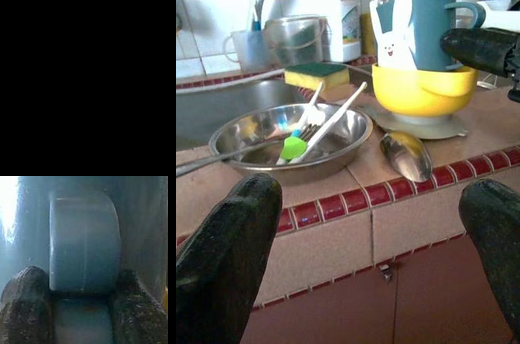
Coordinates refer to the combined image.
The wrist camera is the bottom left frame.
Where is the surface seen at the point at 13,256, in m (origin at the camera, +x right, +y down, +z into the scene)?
(-0.023, -0.001, 0.110)

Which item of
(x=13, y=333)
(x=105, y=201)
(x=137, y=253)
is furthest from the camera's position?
(x=137, y=253)

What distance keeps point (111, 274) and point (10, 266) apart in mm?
42

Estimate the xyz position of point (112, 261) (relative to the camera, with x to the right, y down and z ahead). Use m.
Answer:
(0.007, 0.000, 0.081)

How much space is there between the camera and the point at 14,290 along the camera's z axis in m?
0.088

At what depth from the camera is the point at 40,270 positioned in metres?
0.099

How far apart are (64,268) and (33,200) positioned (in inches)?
1.30

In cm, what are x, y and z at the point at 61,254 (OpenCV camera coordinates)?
(-0.6, -0.1, 8.0)

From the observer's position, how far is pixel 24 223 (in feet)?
0.348

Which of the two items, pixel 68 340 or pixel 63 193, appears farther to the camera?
pixel 63 193

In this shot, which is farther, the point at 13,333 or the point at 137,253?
the point at 137,253

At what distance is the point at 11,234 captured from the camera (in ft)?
0.357

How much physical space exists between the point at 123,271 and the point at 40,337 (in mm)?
37

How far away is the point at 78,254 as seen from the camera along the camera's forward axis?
8.0cm

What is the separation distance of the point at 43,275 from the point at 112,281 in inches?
0.87

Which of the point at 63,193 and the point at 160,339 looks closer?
the point at 160,339

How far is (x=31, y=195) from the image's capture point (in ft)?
0.343

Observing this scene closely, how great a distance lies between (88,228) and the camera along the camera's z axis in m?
0.082

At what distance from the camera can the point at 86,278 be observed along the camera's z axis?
0.082 meters

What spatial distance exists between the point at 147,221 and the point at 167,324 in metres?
0.051

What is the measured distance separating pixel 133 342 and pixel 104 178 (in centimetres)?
5.5

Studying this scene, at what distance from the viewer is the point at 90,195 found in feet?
0.310

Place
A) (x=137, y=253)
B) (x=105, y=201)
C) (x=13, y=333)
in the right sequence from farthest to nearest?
(x=137, y=253) > (x=105, y=201) > (x=13, y=333)
